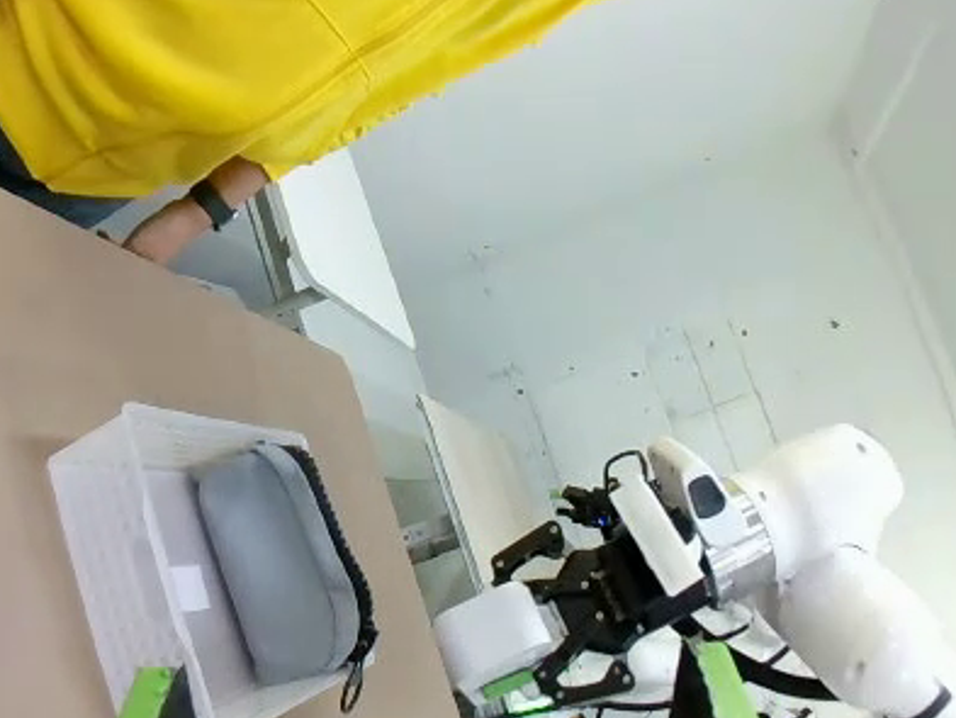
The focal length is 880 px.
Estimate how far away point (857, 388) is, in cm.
319.4
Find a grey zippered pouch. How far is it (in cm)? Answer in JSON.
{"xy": [278, 587], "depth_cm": 67.4}
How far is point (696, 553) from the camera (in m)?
0.556
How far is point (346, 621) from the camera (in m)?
0.679
